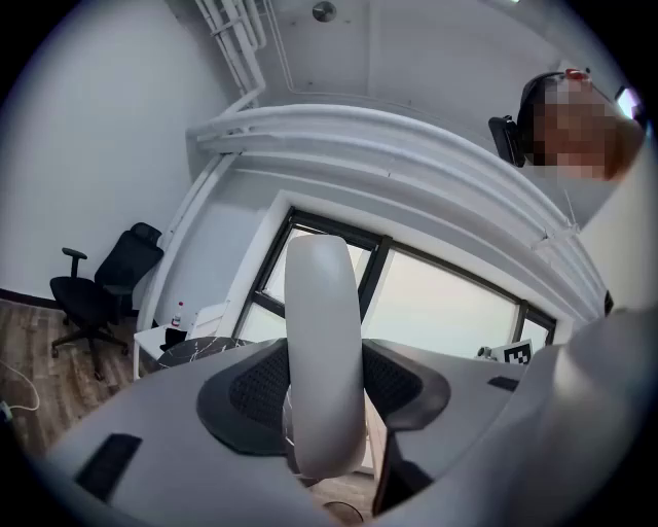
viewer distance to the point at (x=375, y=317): 118.1 centimeters
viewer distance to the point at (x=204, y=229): 122.5 centimeters
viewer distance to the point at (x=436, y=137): 56.7 centimeters
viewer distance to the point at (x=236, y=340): 77.6 centimeters
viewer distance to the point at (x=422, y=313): 113.2 centimeters
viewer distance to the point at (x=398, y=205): 102.3 centimeters
